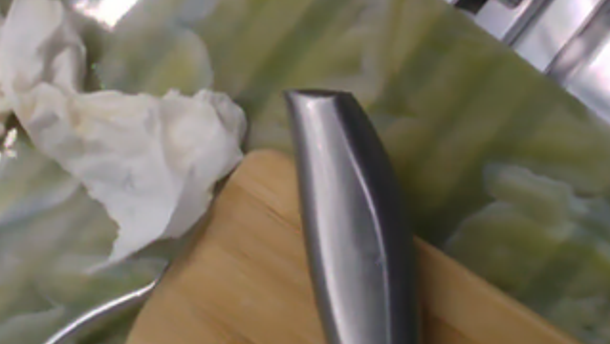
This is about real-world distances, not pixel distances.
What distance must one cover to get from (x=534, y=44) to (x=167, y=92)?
0.419 ft

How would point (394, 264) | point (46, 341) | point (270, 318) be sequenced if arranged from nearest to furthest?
point (394, 264) < point (270, 318) < point (46, 341)

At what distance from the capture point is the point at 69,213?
31.3 cm

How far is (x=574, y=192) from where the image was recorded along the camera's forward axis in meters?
0.29

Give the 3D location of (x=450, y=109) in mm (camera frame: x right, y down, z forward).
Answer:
(50, -21, 296)

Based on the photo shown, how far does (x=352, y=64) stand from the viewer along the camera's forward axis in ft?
0.99

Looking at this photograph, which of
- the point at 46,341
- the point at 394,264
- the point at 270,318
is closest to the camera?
the point at 394,264

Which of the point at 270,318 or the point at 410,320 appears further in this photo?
the point at 270,318

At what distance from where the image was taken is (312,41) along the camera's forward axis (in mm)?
306

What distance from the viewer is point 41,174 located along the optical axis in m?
0.32

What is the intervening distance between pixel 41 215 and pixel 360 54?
0.420ft

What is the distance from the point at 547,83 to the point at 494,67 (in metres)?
0.02

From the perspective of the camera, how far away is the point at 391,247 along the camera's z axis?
9.87 inches

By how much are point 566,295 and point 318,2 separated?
132 mm

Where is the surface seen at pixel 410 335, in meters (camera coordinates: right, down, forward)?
(0.030, 0.047, 0.250)

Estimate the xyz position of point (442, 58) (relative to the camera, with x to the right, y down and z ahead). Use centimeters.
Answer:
(4.8, -3.9, 29.8)

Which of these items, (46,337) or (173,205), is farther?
(46,337)

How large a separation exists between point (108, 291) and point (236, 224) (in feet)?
0.19

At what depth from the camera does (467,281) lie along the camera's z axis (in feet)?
0.89

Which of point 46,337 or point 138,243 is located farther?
point 46,337

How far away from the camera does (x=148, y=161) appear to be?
0.29m

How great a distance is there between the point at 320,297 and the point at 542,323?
71 mm

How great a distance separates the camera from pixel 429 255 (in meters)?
0.28
